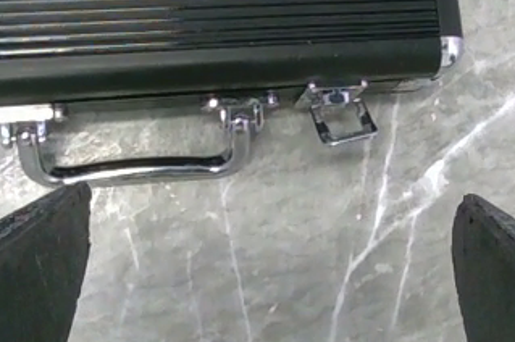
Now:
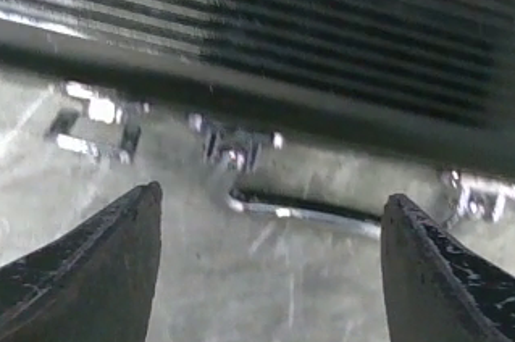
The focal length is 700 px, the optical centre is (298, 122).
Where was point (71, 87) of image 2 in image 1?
out of view
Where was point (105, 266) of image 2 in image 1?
on the gripper
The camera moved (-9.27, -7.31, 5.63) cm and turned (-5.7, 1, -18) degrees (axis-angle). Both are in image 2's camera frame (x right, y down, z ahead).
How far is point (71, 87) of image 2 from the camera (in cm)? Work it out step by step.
In image 1: out of view, so can't triangulate
Depth: about 20.9 cm
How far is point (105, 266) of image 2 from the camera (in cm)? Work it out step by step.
In image 1: it moves with the camera, so can't triangulate
Depth: about 10.6 cm
